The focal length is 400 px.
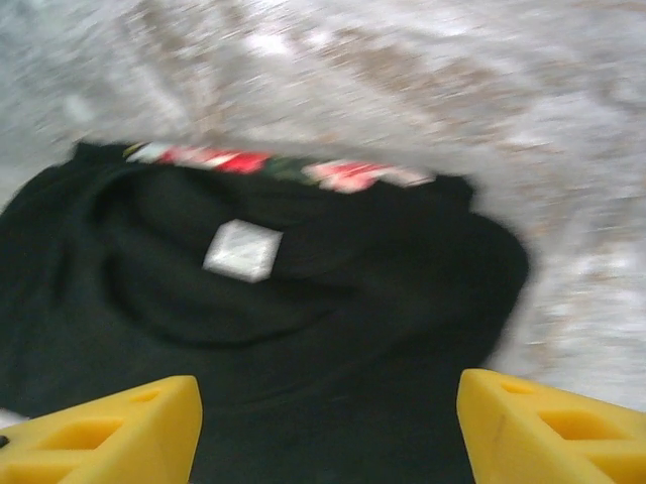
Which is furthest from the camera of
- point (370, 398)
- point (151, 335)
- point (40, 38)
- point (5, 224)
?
point (40, 38)

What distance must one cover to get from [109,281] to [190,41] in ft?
0.56

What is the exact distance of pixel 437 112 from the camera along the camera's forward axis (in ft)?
0.70

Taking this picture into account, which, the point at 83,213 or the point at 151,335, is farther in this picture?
the point at 83,213

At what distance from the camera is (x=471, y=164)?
206 mm

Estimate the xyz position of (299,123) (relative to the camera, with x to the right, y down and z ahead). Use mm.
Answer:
(-15, -72, 237)

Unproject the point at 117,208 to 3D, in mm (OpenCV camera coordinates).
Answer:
(-112, -19, 212)

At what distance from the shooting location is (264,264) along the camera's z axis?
0.626 ft

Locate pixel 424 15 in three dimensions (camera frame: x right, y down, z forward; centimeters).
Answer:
(5.7, -13.0, 22.3)

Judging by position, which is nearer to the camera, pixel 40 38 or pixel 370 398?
pixel 370 398

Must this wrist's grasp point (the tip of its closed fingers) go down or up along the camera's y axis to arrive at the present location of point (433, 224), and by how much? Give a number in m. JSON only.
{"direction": "up", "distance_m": 0.044}

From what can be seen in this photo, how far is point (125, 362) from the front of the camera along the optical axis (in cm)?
19.1

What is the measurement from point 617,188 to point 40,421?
23.0 cm

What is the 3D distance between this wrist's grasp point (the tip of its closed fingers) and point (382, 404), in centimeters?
8.7

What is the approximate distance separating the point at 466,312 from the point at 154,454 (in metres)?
0.15

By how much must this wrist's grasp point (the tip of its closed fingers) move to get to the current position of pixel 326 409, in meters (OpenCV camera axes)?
(0.000, 0.037, 0.076)

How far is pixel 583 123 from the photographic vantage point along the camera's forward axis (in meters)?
0.19

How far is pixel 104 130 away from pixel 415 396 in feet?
0.88

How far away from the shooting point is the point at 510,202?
19.8 cm

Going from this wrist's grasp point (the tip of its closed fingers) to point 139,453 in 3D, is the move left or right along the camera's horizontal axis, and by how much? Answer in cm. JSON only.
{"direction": "left", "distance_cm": 3.2}

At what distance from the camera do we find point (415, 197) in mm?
195

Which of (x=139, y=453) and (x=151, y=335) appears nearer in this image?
(x=139, y=453)

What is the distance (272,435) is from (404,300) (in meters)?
0.08

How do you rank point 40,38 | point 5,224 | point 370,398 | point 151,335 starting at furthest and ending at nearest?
1. point 40,38
2. point 5,224
3. point 151,335
4. point 370,398

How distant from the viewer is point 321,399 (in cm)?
17.0

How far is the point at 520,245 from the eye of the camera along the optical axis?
193 mm

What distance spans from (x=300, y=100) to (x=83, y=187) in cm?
13.6
